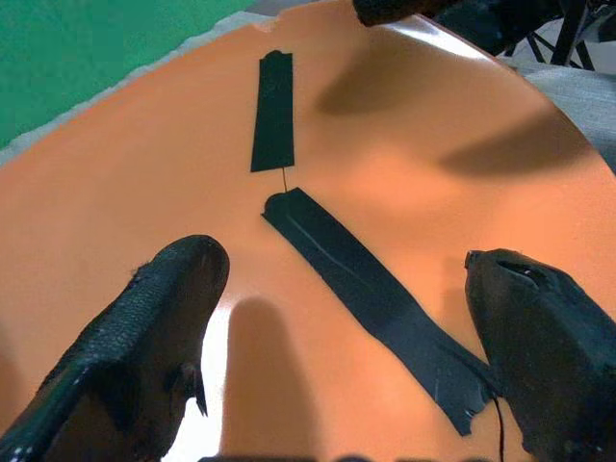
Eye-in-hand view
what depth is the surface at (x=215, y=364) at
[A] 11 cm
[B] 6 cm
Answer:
[A] 11 cm
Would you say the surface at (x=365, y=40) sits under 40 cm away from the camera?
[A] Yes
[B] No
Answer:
[A] Yes
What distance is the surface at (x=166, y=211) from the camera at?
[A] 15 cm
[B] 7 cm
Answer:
[A] 15 cm
